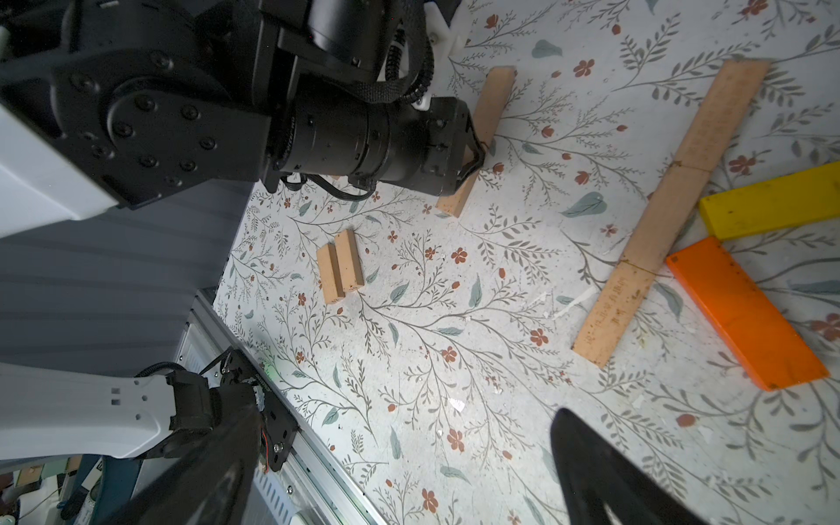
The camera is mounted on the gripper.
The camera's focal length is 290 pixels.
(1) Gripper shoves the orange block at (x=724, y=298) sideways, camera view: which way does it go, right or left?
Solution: right
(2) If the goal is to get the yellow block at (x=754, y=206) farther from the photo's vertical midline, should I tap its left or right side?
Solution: left
